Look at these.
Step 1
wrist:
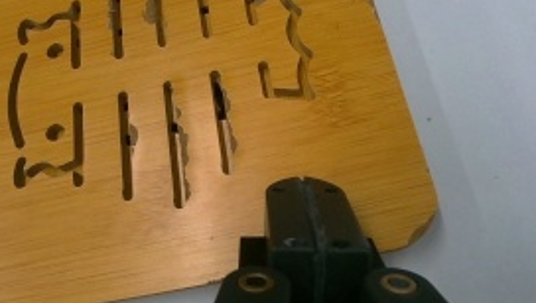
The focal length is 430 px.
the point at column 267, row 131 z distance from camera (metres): 0.13
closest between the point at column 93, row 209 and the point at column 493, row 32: point at column 93, row 209
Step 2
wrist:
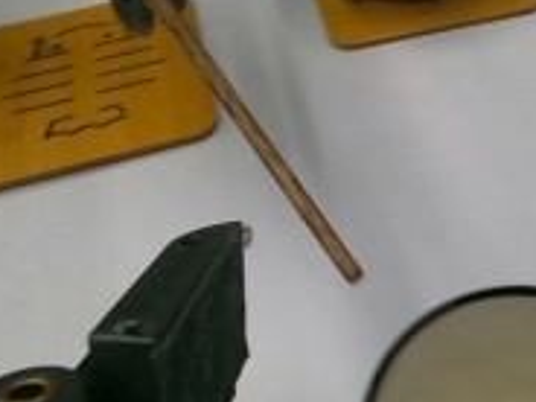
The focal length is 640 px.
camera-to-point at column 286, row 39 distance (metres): 0.40
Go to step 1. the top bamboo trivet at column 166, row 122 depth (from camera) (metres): 0.13
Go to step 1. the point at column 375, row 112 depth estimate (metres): 0.13
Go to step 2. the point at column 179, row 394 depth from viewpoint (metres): 0.07
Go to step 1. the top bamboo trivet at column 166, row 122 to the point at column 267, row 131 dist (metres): 0.03
